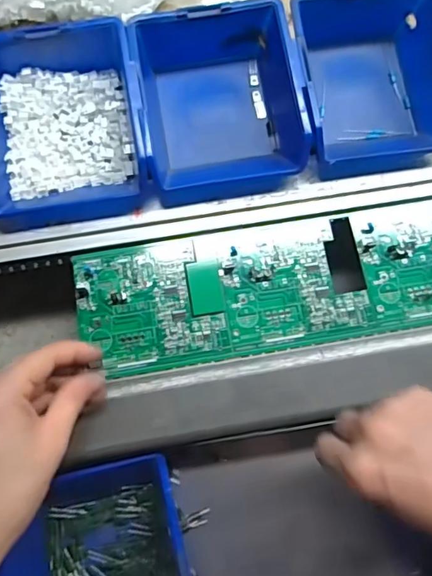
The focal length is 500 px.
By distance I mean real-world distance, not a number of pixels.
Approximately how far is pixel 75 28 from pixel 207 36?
10.0 cm

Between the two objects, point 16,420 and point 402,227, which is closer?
point 16,420

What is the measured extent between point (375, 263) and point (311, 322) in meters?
0.069

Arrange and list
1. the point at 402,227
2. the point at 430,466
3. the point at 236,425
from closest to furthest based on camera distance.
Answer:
1. the point at 430,466
2. the point at 236,425
3. the point at 402,227

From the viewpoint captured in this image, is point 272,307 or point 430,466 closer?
point 430,466

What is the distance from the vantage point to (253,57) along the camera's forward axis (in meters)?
0.402

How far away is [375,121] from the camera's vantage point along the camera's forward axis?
418 mm

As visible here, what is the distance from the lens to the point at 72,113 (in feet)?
1.290

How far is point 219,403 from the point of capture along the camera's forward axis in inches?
14.17

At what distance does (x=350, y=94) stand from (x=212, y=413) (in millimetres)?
281

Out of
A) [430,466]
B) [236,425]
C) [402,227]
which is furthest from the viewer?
[402,227]

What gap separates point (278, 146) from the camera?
40.4 centimetres

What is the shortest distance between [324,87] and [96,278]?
244mm

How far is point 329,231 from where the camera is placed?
396mm

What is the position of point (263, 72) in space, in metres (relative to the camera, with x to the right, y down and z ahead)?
(0.040, -0.180, 0.402)

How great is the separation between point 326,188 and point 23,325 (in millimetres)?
304

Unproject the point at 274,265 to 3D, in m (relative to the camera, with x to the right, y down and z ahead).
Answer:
(0.045, -0.018, 0.390)

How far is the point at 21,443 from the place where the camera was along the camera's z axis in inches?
11.30

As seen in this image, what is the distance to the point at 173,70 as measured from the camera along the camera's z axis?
0.402 meters

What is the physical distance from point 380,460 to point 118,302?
0.677ft

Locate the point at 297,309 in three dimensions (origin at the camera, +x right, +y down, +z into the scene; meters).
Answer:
(0.062, 0.015, 0.386)

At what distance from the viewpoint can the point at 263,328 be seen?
383 millimetres

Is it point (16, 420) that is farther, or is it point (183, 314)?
point (183, 314)
